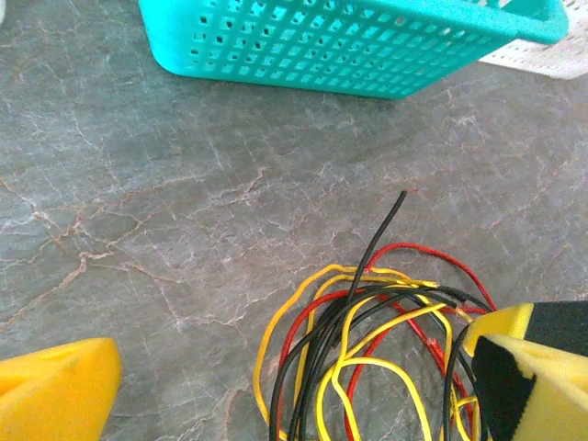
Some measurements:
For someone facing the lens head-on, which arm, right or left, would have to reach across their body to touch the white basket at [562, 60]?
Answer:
Right
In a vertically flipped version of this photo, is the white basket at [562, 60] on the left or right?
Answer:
Right
